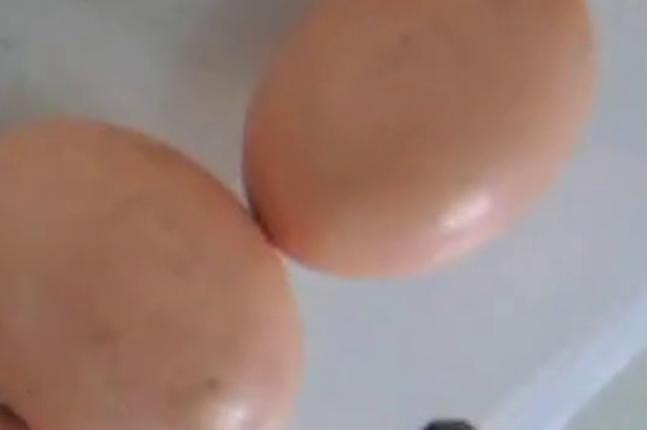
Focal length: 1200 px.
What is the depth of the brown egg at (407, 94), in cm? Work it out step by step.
Real size ~ 4.0 cm
Edge pixels: (316, 4), (523, 210)
Size in pixels = sqrt((523 - 316)**2 + (210 - 4)**2) = 292 px
Distance from the camera = focal length * real size / size in pixels = 1200 * 4.0 / 292 = 16.4 cm
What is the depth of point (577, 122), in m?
0.170
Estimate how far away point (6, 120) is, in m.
0.185
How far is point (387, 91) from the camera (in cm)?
16.0
